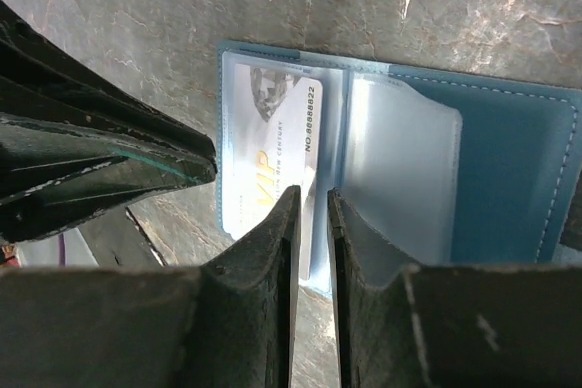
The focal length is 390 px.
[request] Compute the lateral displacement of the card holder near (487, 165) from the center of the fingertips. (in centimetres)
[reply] 5.2 centimetres right
